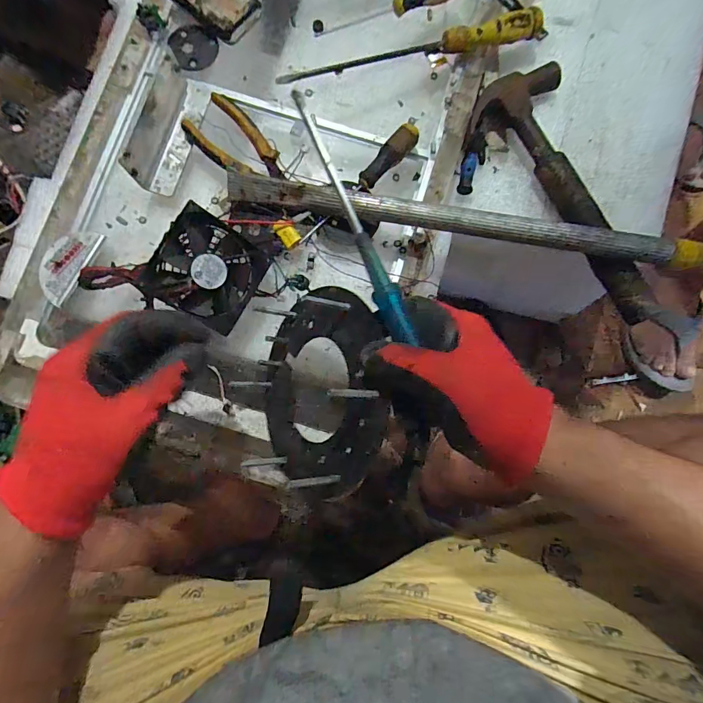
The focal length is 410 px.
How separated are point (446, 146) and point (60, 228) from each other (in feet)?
1.41

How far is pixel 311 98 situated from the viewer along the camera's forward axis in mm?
461

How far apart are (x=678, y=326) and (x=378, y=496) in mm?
568

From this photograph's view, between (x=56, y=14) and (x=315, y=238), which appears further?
(x=56, y=14)

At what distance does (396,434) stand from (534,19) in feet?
1.87

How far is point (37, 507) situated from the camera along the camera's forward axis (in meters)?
0.23

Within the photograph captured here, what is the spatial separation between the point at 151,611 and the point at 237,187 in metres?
0.40

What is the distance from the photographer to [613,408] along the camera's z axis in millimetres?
710

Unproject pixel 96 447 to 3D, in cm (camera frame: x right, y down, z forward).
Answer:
(-14.8, 5.6, 23.6)

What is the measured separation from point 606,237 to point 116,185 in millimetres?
513

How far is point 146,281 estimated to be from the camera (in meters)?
0.37

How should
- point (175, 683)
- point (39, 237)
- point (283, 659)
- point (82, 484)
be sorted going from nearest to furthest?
point (82, 484) → point (283, 659) → point (175, 683) → point (39, 237)

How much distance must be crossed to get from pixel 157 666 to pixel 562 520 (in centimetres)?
33.2

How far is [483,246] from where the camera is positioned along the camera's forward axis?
66.4 centimetres

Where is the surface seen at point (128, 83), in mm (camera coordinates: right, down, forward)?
(-249, -299, 455)

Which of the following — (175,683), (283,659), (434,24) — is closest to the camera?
(283,659)

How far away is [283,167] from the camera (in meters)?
0.44

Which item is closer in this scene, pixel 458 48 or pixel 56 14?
pixel 458 48

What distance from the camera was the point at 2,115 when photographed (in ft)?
2.42

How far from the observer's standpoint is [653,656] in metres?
0.28

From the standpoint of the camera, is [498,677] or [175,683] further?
[175,683]

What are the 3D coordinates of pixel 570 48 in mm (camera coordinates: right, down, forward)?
(255, -353, 475)

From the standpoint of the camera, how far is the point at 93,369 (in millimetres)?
240
